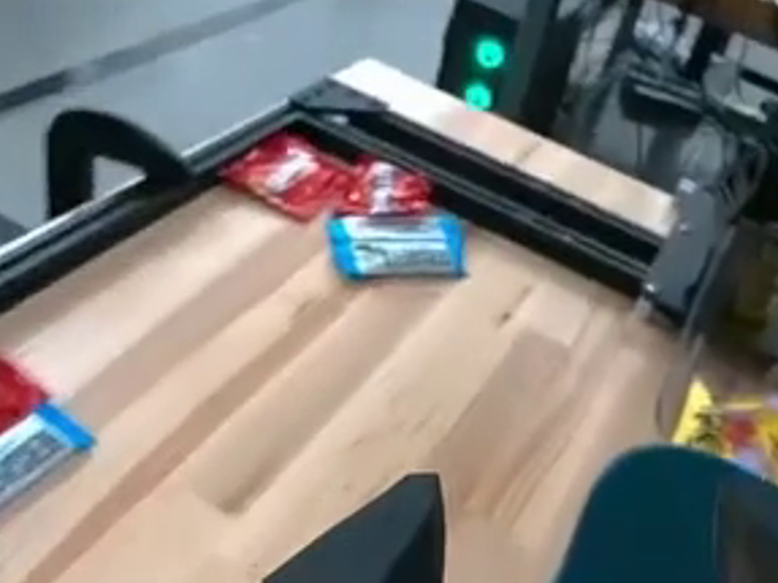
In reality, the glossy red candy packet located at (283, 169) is 7.4 cm wide.
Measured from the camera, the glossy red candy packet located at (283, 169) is 65.4 cm away.
